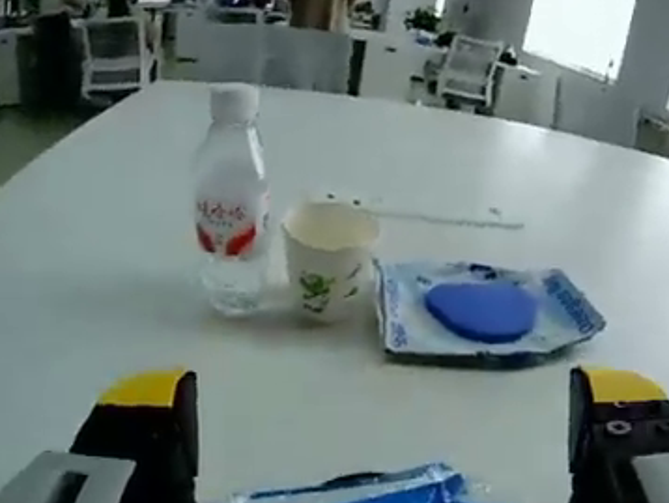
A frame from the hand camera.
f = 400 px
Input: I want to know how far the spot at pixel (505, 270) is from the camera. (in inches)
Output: Approx. 15.3 inches.
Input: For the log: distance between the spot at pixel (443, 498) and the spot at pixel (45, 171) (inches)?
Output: Approx. 23.9 inches.
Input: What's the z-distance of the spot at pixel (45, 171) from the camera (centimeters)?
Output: Approx. 46.0 centimeters.
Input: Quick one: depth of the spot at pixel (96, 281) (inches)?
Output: Approx. 12.5 inches.
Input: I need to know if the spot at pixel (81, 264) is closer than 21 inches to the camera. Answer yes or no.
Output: Yes.
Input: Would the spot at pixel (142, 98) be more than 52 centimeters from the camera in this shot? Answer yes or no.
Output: Yes.
